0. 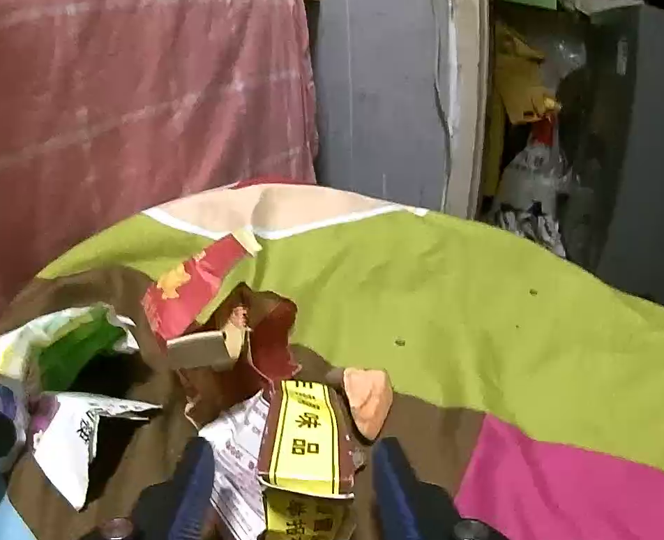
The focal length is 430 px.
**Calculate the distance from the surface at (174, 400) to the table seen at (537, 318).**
0.197m.

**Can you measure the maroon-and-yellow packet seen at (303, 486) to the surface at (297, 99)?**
0.555m.

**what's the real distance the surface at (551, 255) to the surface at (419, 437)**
0.200m.

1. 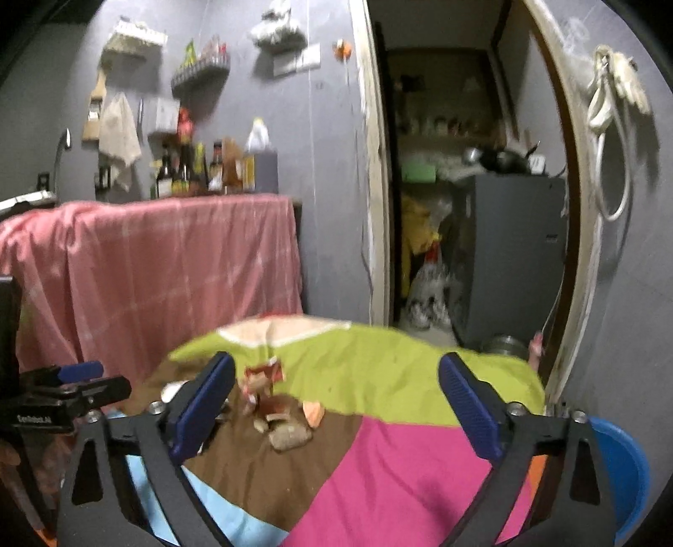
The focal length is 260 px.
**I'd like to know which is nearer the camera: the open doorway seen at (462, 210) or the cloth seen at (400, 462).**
The cloth.

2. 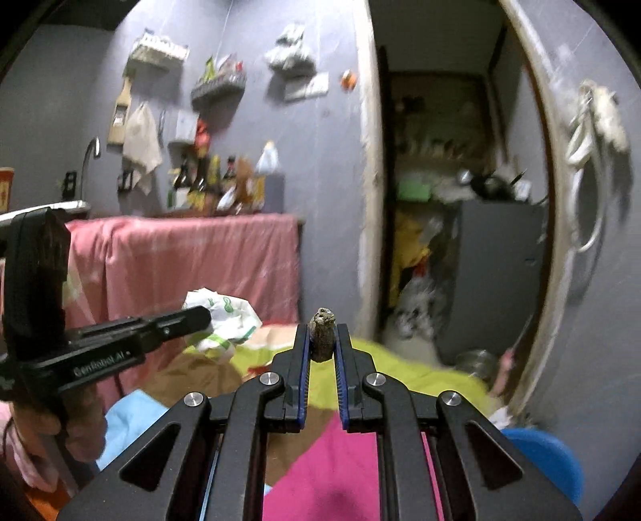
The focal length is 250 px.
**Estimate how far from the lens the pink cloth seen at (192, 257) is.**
0.420m.

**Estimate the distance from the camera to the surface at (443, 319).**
1.172m.

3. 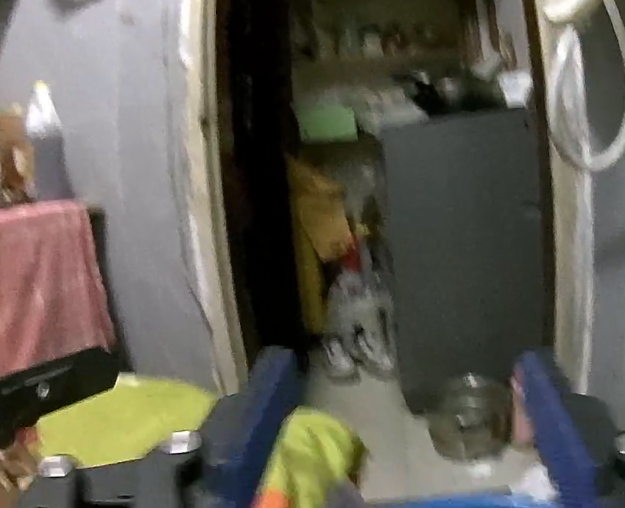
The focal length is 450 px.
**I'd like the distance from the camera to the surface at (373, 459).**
1.098m.

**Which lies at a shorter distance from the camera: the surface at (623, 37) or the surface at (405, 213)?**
The surface at (623, 37).

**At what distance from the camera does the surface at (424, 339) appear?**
1.201m.

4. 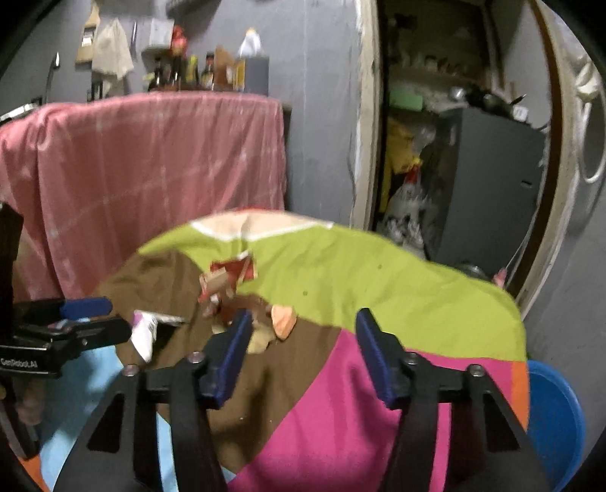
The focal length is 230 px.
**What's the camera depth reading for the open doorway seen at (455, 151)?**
0.781m.

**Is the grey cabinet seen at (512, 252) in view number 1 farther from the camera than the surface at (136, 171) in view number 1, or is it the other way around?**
The grey cabinet seen at (512, 252) in view number 1.

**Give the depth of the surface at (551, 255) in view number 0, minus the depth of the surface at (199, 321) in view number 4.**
0.096m.

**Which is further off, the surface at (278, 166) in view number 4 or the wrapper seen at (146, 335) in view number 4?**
The surface at (278, 166) in view number 4.

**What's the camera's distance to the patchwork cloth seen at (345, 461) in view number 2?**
0.202m.

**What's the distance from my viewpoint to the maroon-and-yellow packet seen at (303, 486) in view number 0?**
0.086m.

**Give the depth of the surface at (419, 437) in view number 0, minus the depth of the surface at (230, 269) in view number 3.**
-0.767m.

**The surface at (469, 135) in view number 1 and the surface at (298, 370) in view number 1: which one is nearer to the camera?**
The surface at (298, 370) in view number 1.

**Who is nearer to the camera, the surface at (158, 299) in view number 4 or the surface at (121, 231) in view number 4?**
The surface at (158, 299) in view number 4.

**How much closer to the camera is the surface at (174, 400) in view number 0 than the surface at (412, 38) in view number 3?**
1.718m.

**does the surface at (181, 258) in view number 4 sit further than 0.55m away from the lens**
No.

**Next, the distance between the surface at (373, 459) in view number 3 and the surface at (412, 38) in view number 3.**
1.760m.

